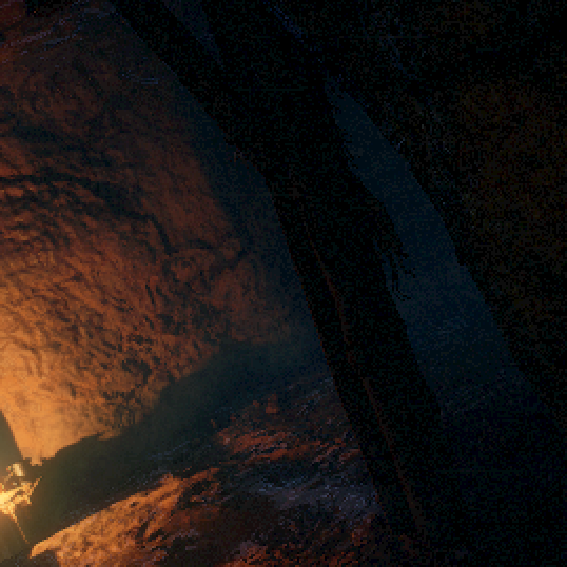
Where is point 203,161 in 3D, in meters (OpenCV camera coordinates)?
(-0.98, -1.46, 8.48)

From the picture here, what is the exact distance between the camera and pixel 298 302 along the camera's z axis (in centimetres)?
947

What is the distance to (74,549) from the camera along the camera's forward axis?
615 cm

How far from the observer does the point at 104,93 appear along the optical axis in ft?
26.6

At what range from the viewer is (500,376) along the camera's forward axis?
6658 mm

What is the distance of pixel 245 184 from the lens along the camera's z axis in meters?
8.92

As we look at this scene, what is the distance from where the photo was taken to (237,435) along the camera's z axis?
7955mm

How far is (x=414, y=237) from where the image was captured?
9821 millimetres

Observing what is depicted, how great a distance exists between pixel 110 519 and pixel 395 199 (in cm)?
583

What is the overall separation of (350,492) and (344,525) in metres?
0.56

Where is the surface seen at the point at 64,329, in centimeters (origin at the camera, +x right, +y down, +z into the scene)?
(-265, 59, 823)

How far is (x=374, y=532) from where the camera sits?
4613mm

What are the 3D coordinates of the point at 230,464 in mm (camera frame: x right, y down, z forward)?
(-539, 1890, 6828)

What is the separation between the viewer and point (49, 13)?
4.73 m

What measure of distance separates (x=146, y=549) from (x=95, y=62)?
16.9ft

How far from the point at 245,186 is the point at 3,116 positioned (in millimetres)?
2927
